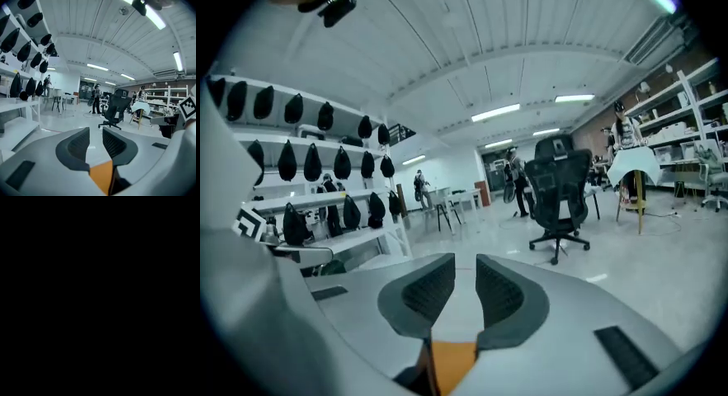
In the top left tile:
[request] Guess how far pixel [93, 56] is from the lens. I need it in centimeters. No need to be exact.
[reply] 268cm.
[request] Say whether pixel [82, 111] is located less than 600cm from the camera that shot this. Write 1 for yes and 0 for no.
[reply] 1
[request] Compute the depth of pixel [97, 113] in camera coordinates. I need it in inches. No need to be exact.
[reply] 114in.
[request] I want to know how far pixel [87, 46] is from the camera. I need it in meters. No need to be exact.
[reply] 1.96m.
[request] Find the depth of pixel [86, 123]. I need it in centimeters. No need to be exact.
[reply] 166cm.
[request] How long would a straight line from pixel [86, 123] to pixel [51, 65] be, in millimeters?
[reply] 5040mm.
